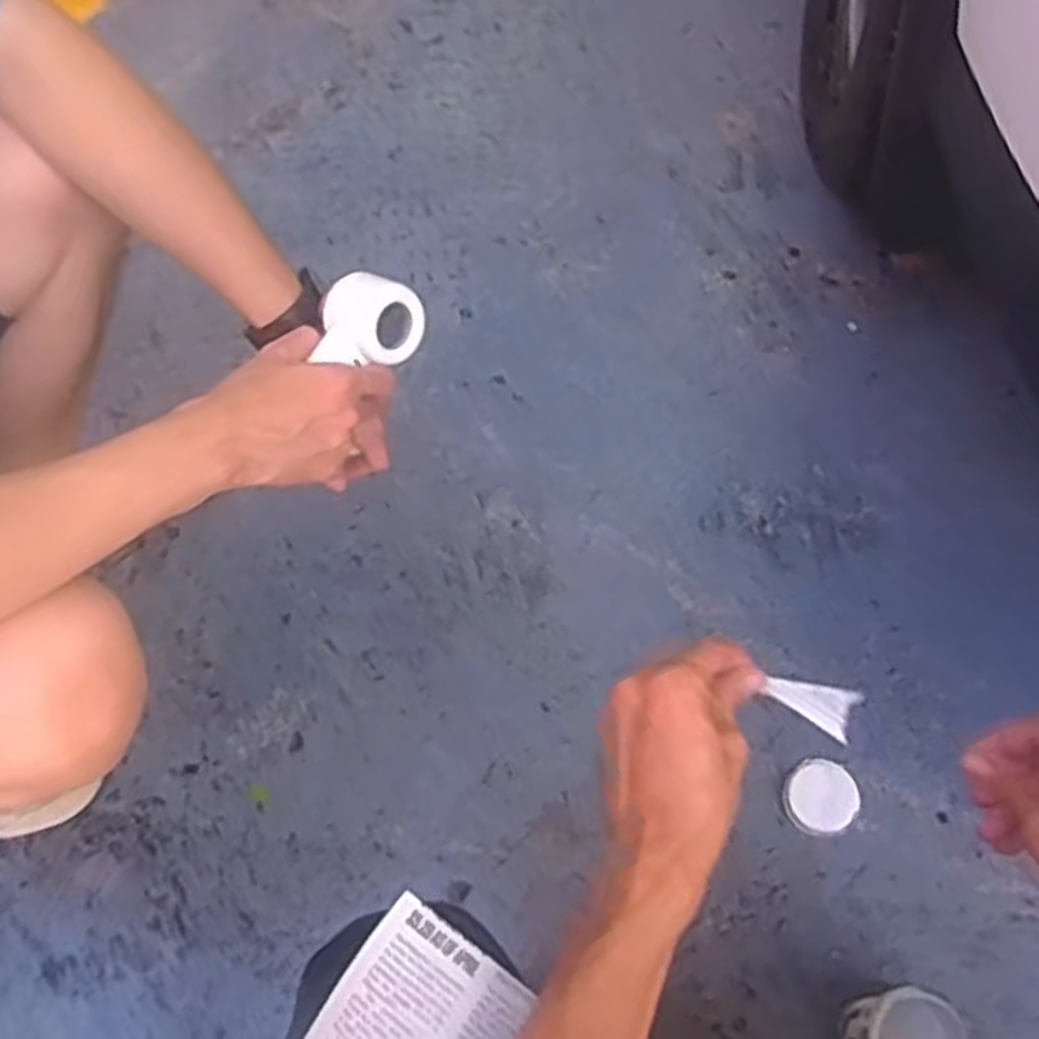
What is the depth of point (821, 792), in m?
0.863
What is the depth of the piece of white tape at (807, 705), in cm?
55.0
